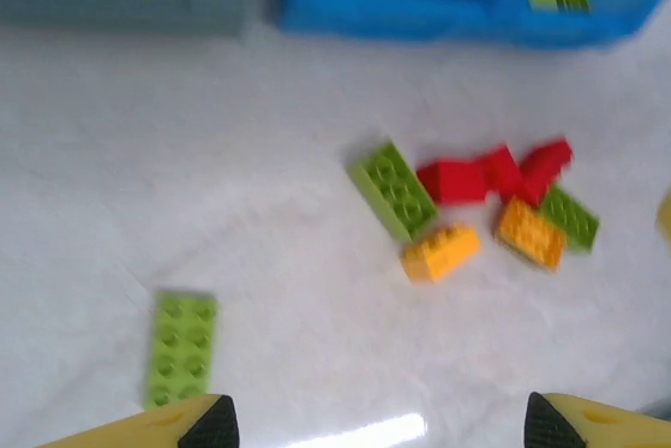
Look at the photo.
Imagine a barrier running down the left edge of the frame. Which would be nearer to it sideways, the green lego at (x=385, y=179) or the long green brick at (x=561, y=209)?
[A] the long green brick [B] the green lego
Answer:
B
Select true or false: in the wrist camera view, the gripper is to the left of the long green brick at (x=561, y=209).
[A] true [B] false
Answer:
A
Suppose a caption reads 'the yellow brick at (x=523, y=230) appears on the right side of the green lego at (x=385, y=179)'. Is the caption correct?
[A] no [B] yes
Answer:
B
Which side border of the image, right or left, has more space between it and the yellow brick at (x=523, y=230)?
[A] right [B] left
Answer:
B
